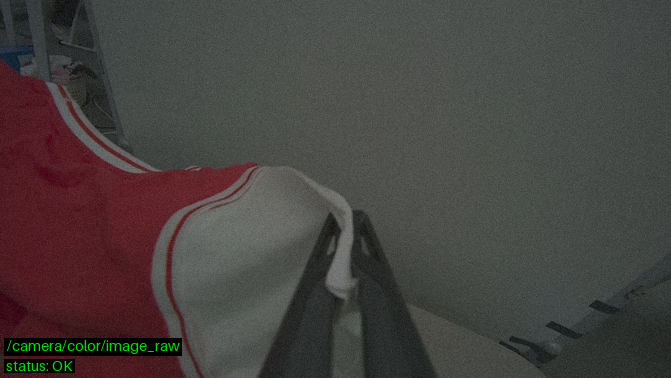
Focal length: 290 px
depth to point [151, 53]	62.6 cm
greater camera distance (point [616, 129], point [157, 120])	Point [157, 120]
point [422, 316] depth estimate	42.7 cm
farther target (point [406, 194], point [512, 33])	Point [406, 194]
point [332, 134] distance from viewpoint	53.5 cm
